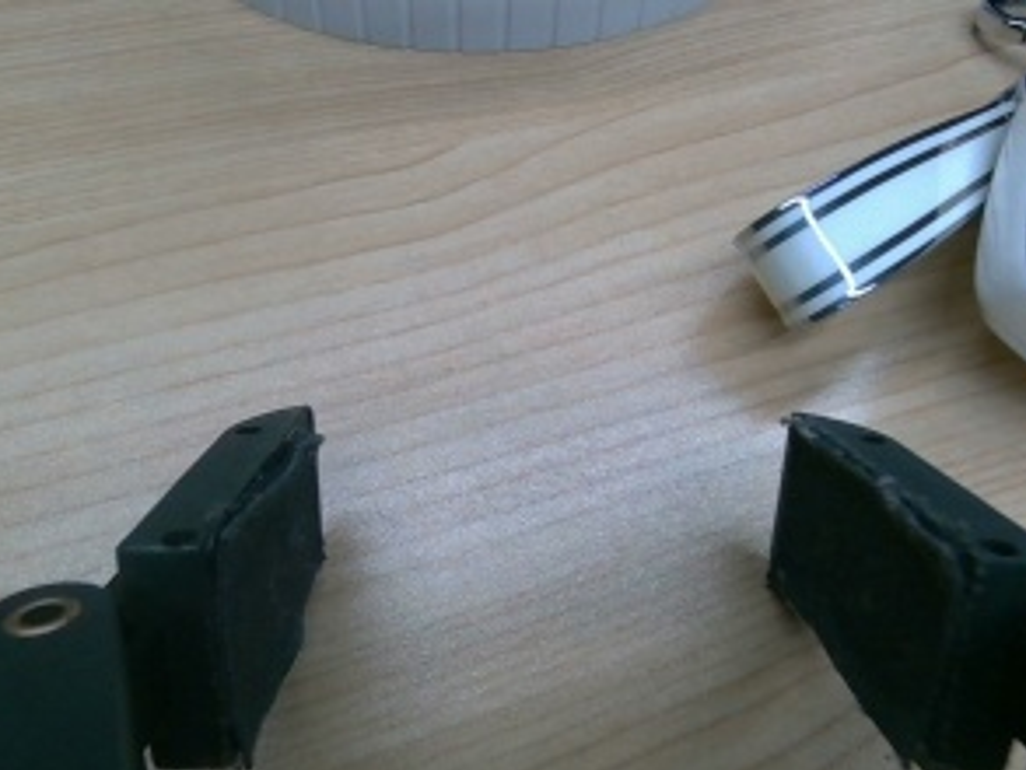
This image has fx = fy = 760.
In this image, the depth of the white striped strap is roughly 11.3 cm.
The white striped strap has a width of 1.7 cm.
